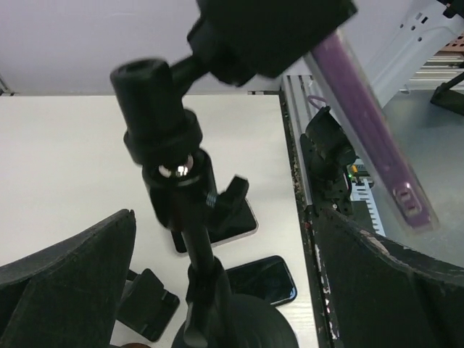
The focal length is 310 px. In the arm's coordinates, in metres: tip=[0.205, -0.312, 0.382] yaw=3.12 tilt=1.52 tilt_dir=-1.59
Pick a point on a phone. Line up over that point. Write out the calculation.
Phone: at (259, 279)
Spot straight below the gripper: (236, 341)
Gap right in the picture ≈ 0.039 m
Gap up in the picture ≈ 0.087 m
Picture right, in the arm's axes = (cos(yaw), sin(yaw)) = (cos(3.12), sin(3.12)) = (-1.000, 0.022)
Picture up, in the arm's axes = (-sin(yaw), cos(yaw)) = (-0.022, -1.000)
Move = gap right * picture right + gap up * picture up = 0.039 * (-1.000, 0.022) + 0.087 * (-0.022, -1.000) = (-0.041, -0.086) m
New position = tip + move = (0.205, -0.312) + (-0.041, -0.086) = (0.164, -0.398) m
Distance to move = sqrt((-0.041)^2 + (-0.086)^2) = 0.095 m
Lined up before moving (within 0.02 m)? 0.095 >= 0.02, so no
